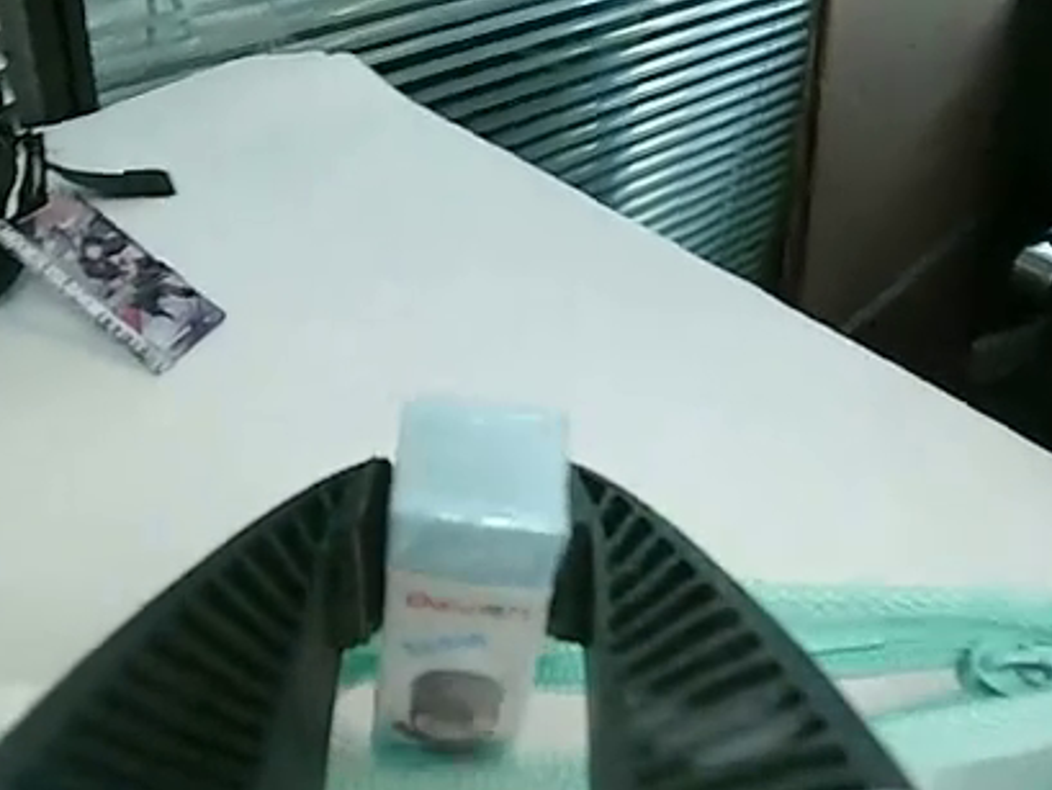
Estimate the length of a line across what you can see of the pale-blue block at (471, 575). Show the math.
Real size ≈ 1.8 cm
Endpoints: (388, 567), (551, 584)
Size in pixels = √((551 − 388)² + (584 − 567)²) = 164 px
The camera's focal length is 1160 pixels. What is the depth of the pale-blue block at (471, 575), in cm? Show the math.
Depth = focal length × real size / size in pixels = 1160 × 1.8 / 164 = 12.7 cm
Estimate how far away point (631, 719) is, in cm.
9.6
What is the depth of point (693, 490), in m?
0.470
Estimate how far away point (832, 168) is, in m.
1.218
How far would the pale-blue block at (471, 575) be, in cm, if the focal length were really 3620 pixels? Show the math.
Depth = focal length × real size / size in pixels = 3620 × 1.8 / 164 = 39.7 cm
